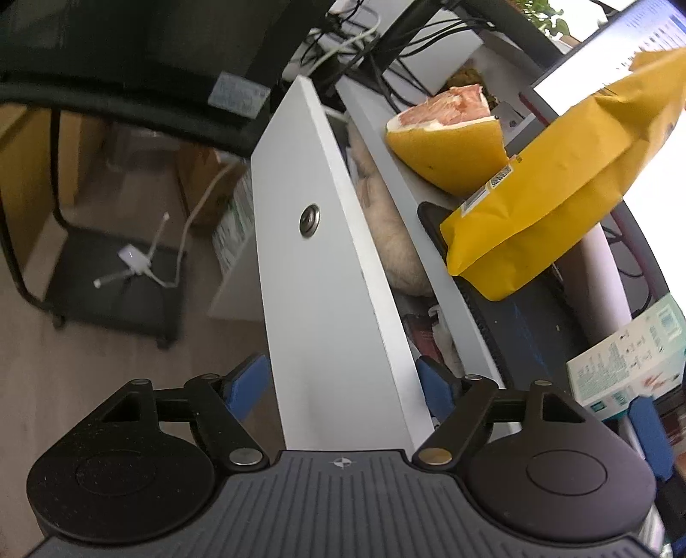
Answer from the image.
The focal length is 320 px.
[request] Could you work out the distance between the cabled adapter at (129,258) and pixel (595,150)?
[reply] roughly 92.4 cm
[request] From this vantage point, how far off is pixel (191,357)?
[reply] roughly 75.0 cm
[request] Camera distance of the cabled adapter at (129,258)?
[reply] roughly 72.0 cm
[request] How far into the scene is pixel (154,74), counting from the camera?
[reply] roughly 24.0 cm
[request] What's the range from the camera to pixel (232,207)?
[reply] roughly 79.0 cm
